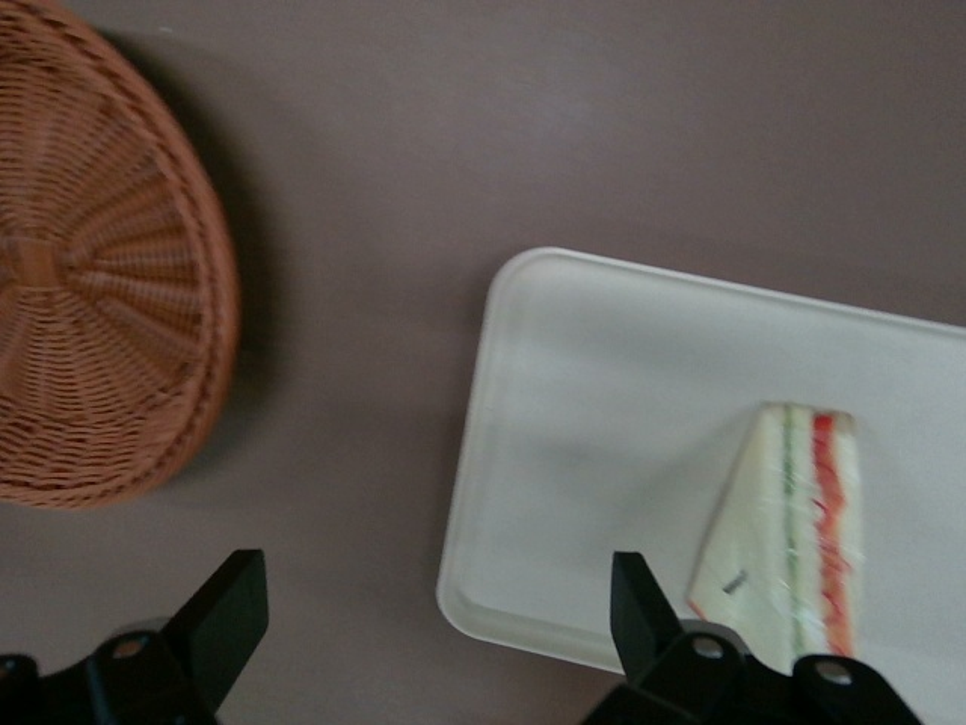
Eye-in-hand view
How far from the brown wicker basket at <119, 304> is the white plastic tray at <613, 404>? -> 12.0 inches
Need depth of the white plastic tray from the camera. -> 13.6 inches
